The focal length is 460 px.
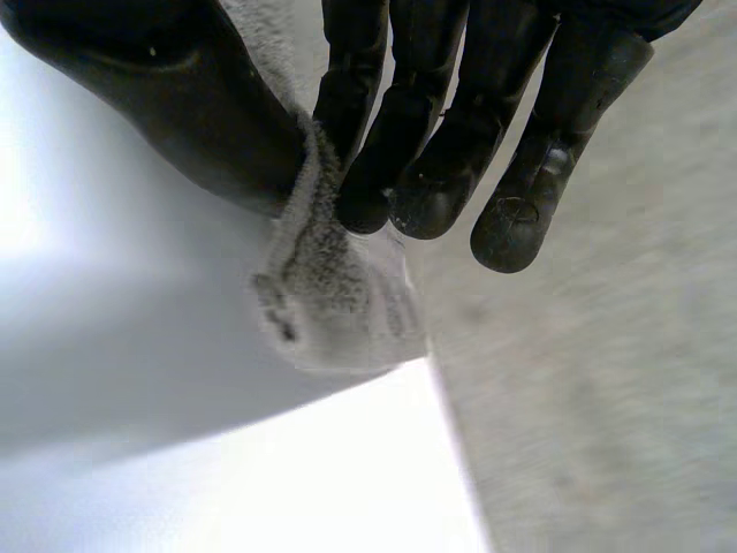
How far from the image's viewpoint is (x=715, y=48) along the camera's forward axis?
0.446 m

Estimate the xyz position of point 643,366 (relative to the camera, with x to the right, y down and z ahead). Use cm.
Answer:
(31.0, 10.5, 50.0)

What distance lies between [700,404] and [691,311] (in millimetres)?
98

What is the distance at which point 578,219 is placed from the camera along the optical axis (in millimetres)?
530

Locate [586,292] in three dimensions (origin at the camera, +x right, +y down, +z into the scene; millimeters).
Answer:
(261, 23, 530)

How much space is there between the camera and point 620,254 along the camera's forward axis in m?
0.507

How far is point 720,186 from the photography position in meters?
0.450

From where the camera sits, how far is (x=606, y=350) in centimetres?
52.2

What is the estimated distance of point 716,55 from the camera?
0.445 meters

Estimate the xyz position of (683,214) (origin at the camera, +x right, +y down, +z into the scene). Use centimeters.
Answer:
(33.3, -6.0, 47.0)

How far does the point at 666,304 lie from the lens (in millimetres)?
484

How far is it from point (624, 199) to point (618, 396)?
224 mm

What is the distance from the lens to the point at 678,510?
0.489m

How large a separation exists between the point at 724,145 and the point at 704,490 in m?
0.356

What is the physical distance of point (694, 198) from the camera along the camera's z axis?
1.518ft

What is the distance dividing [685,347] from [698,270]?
0.083 m

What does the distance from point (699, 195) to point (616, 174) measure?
8.1 centimetres

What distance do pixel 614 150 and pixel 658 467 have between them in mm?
355
